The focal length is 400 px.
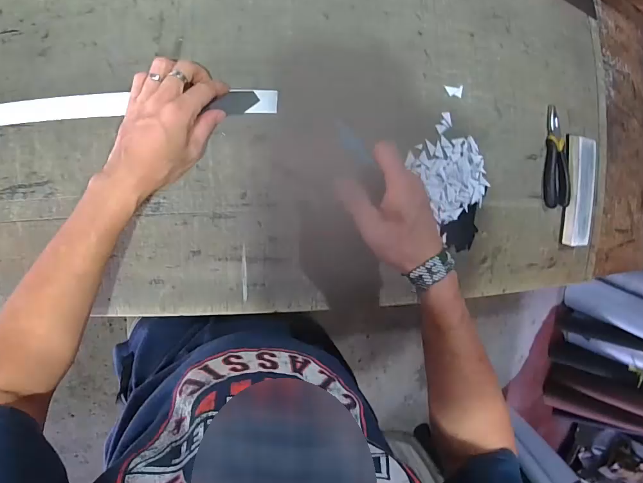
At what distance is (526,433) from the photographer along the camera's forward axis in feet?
5.214

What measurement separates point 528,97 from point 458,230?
24.6cm

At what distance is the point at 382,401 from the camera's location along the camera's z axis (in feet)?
5.465

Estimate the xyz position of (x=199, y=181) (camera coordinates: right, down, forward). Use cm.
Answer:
(-13.0, -6.6, 41.0)

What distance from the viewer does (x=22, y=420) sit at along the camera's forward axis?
0.219 m

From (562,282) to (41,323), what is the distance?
792 mm

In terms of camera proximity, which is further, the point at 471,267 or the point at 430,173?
the point at 471,267

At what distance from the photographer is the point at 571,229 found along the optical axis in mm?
583

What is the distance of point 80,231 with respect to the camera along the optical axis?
0.948 feet

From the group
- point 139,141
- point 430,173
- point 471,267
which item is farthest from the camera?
point 471,267

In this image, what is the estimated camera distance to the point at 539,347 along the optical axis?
1.879 m

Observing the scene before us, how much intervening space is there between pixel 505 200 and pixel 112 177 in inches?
20.53

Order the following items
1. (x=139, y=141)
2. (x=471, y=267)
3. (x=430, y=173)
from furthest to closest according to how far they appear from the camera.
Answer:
(x=471, y=267) > (x=430, y=173) > (x=139, y=141)

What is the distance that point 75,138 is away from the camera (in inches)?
13.82

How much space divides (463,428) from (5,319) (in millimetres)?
441

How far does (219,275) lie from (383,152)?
227 millimetres

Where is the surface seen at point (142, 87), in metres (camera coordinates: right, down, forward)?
(-0.164, -0.151, 0.331)

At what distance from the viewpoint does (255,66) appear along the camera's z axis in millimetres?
402

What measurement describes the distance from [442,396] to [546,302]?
1784 mm

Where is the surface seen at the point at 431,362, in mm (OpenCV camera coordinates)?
(119, 121, 385)

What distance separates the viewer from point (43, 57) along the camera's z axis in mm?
318
